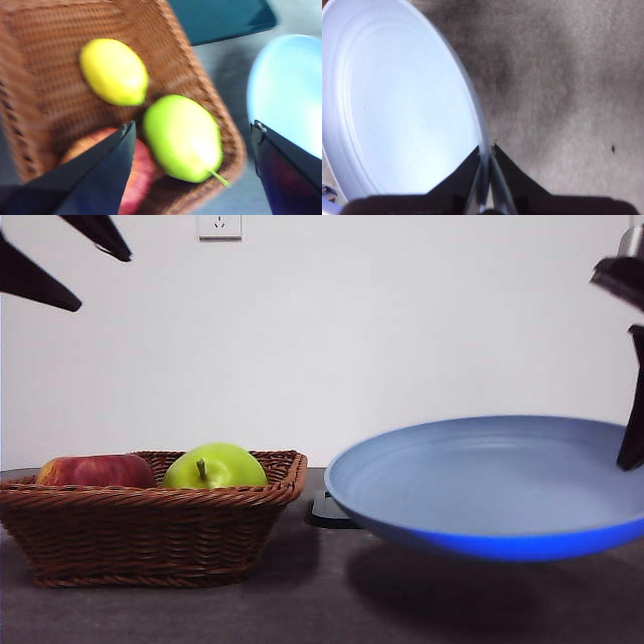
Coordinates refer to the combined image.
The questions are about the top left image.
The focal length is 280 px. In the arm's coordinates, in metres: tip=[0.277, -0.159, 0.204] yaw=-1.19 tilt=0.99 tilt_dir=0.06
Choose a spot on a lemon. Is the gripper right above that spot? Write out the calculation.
Lemon: at (114, 71)
Going straight down, the gripper lands at: (113, 193)
Offset right in the picture ~ -0.026 m
Offset up in the picture ~ 0.102 m
Picture right, in the arm's axes = (cos(yaw), sin(yaw)) = (cos(-1.19), sin(-1.19)) = (0.372, -0.928)
Picture up, in the arm's axes = (-sin(yaw), cos(yaw)) = (0.928, 0.372)
Move = offset right * picture right + offset up * picture up = -0.026 * (0.372, -0.928) + 0.102 * (0.928, 0.372) = (0.085, 0.062) m
Target = tip + move = (0.277, -0.159) + (0.085, 0.062) = (0.362, -0.097) m
Distance to move = sqrt(0.085**2 + 0.062**2) = 0.105 m
Lined up (within 0.02 m)? 0.105 >= 0.02, so no
